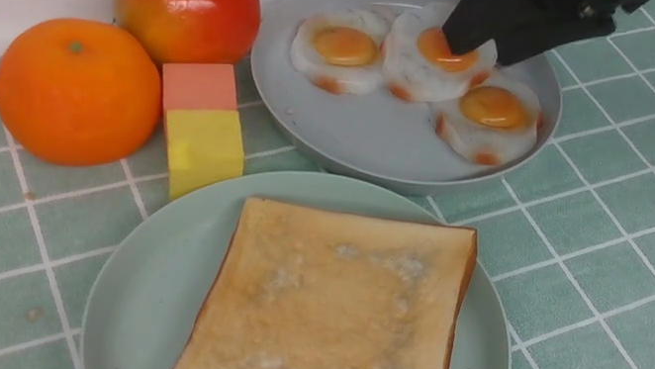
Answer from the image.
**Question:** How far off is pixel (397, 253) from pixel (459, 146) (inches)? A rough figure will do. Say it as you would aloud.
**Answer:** five inches

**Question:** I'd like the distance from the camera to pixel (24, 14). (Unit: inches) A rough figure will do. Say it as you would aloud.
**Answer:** twenty-one inches

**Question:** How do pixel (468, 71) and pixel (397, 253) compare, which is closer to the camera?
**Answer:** pixel (397, 253)

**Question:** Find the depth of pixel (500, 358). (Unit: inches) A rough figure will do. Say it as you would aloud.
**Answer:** sixteen inches

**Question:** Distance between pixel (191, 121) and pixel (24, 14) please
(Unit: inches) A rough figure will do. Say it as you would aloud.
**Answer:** five inches

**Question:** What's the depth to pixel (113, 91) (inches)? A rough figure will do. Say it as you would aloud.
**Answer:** seventeen inches

